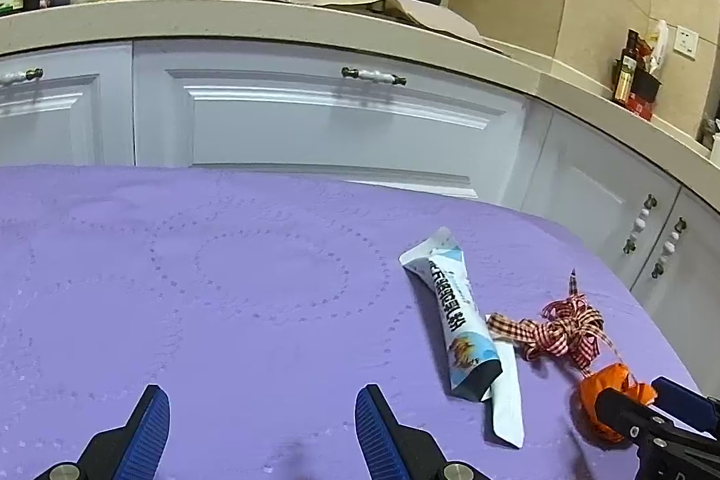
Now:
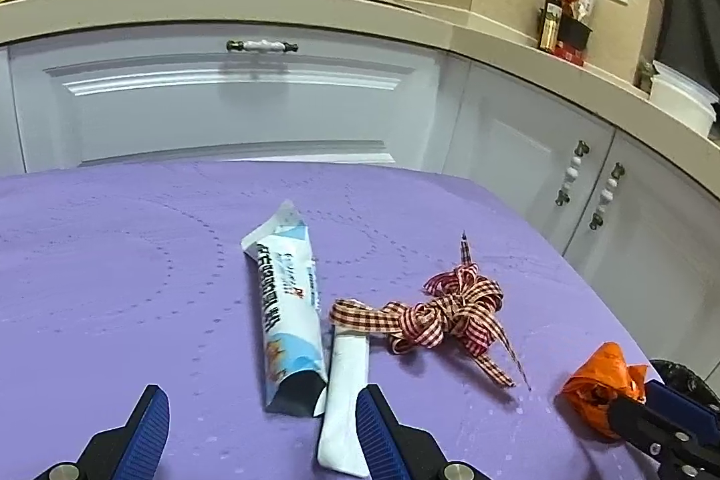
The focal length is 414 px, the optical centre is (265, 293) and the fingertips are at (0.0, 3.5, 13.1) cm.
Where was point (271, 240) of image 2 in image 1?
[436, 259]
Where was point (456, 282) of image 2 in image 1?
[570, 308]
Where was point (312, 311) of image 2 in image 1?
[481, 319]
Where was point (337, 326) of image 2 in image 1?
[491, 334]
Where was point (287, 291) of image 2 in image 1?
[464, 301]
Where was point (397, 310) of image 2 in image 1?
[530, 325]
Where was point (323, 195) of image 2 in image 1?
[454, 225]
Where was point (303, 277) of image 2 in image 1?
[466, 291]
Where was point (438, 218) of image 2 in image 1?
[540, 254]
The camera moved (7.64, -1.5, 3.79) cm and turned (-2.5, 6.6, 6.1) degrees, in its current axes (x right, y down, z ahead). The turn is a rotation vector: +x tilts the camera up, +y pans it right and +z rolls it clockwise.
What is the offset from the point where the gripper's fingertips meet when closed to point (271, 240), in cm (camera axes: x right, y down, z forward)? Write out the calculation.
Same point in image 1: (436, 259)
Lens distortion: too large to triangulate
Estimated depth ≈ 22.7 cm
Right of the camera = (x − centre x) × depth ÷ focal length = (271 − 265) × 22.7 ÷ 414 = 0.3 cm
Down from the camera = (y − centre y) × depth ÷ focal length = (240 − 293) × 22.7 ÷ 414 = -2.9 cm
Offset = (right, down, depth) − fingertips = (0.3, -2.9, 22.7) − (0.0, 3.5, 13.1) = (0.3, -6.4, 9.6) cm
Would the fingertips close on that exact spot? no
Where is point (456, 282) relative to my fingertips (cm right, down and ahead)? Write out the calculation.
Same point in image 1: (570, 308)
Lens distortion: too large to triangulate
Estimated depth ≈ 21.5 cm
Right of the camera ≈ 10.8 cm
Down from the camera ≈ -0.6 cm
Offset = (right, down, depth) − fingertips = (10.8, -0.6, 21.5) − (0.0, 3.5, 13.1) = (10.8, -4.1, 8.4) cm
Would the fingertips close on that exact spot? no
